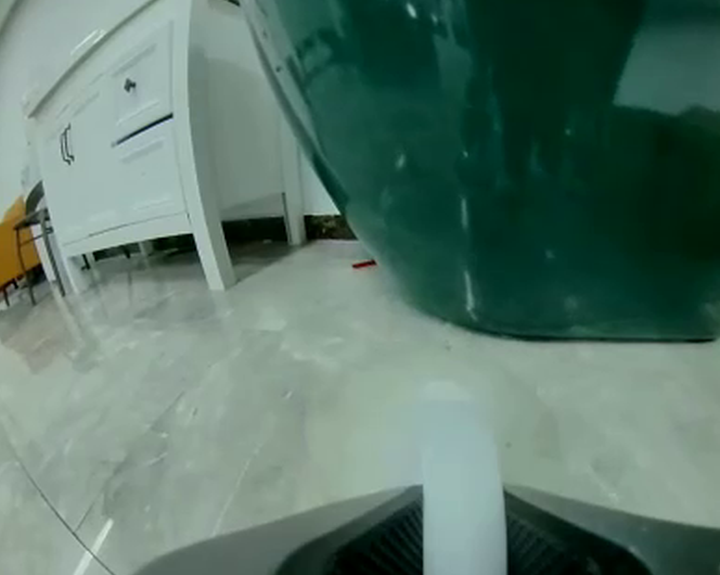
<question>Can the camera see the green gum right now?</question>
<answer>no</answer>
